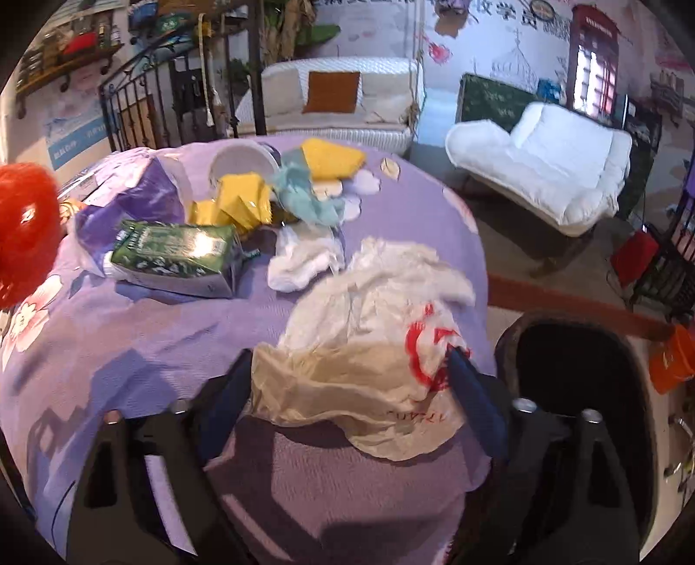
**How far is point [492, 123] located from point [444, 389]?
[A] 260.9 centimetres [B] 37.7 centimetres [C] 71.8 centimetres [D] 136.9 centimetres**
[D]

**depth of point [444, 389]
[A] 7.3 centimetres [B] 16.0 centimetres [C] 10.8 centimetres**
[C]

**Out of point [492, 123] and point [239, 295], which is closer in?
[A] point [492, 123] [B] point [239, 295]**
[B]

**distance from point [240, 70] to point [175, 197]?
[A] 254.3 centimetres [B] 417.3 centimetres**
[A]

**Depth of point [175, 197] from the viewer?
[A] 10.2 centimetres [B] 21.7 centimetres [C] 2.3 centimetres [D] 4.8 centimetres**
[B]

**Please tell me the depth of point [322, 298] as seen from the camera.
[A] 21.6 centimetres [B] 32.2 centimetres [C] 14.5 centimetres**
[C]

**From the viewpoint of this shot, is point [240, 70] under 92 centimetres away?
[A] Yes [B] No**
[B]

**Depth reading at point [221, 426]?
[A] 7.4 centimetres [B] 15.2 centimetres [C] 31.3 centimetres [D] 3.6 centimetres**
[A]

